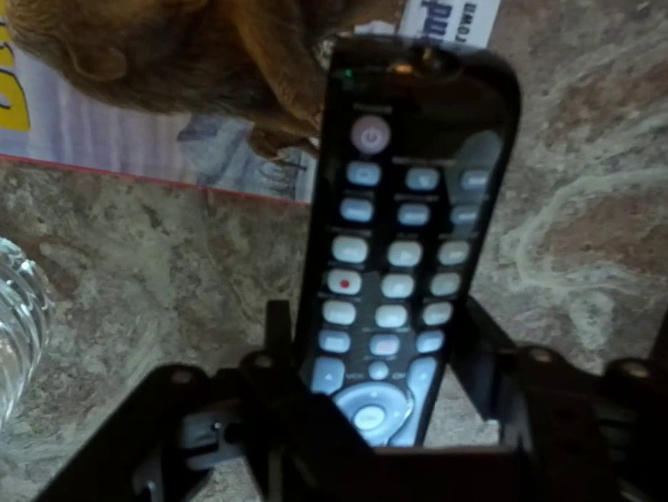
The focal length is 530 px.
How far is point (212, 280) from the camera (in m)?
0.216
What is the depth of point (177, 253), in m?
0.210
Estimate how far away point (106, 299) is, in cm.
21.6
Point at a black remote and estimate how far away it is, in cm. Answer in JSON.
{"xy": [422, 107], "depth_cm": 12.7}
